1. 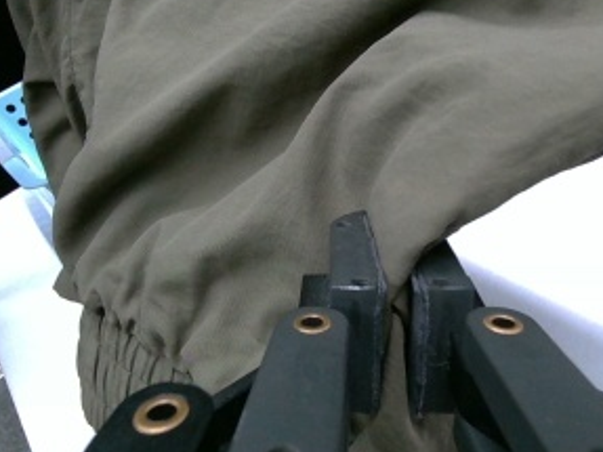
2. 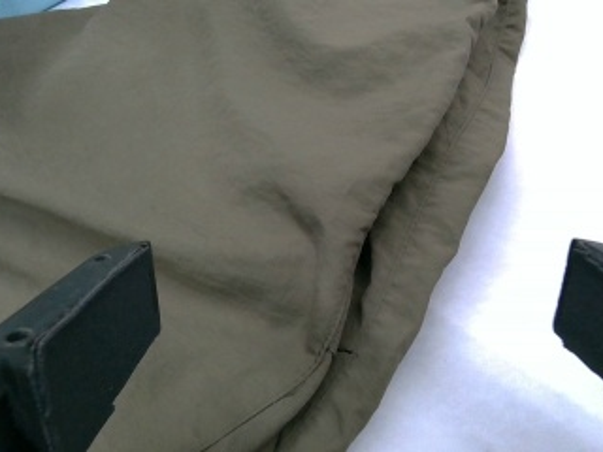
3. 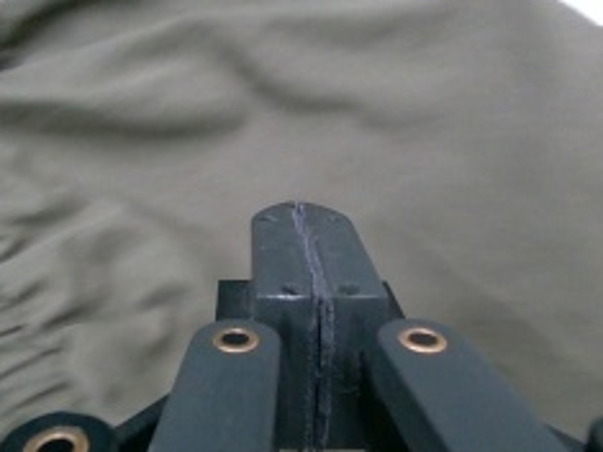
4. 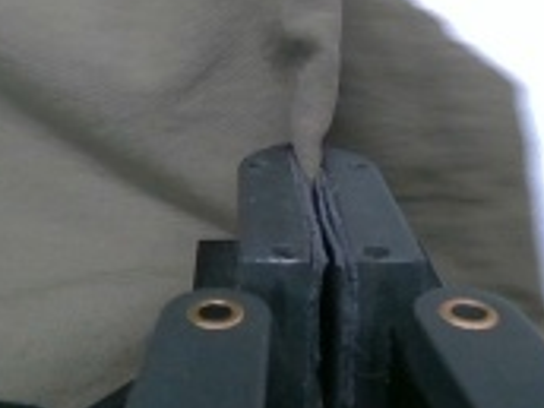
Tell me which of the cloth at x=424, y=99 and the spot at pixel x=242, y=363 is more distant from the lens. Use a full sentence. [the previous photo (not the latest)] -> Of the cloth at x=424, y=99 and the spot at pixel x=242, y=363, the one farther from the camera is the cloth at x=424, y=99.
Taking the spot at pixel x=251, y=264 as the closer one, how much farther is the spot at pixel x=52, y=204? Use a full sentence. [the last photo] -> From the viewpoint, the spot at pixel x=52, y=204 is farther than the spot at pixel x=251, y=264 by approximately 6.8 centimeters.
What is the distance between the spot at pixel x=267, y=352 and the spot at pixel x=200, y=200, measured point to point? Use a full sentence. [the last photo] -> Going straight from the spot at pixel x=267, y=352 to the spot at pixel x=200, y=200 covers 7.7 centimeters.
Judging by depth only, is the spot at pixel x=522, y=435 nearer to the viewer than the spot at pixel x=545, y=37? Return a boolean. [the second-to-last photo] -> True
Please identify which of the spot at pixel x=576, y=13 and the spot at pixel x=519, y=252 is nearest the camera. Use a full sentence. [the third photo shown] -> Depth-wise, of the spot at pixel x=576, y=13 and the spot at pixel x=519, y=252, the nearer is the spot at pixel x=519, y=252.
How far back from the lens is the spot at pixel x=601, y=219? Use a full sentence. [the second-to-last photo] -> The spot at pixel x=601, y=219 lies at roughly 17.7 centimeters from the camera.
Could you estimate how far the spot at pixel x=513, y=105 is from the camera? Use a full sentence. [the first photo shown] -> The z-distance from the camera to the spot at pixel x=513, y=105 is 7.9 centimeters.
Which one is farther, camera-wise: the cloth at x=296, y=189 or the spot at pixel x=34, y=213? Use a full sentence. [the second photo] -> Between the cloth at x=296, y=189 and the spot at pixel x=34, y=213, the object deeper in the scene is the spot at pixel x=34, y=213.
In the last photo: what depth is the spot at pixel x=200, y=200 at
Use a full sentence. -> Judging by eye, the spot at pixel x=200, y=200 is 13.9 centimeters from the camera.
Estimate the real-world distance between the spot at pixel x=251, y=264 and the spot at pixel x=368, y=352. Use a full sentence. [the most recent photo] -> The actual distance between the spot at pixel x=251, y=264 and the spot at pixel x=368, y=352 is close to 1.7 centimeters.
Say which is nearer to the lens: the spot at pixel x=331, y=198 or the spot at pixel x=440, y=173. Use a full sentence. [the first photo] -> The nearer to the camera, of the spot at pixel x=331, y=198 and the spot at pixel x=440, y=173, is the spot at pixel x=440, y=173.
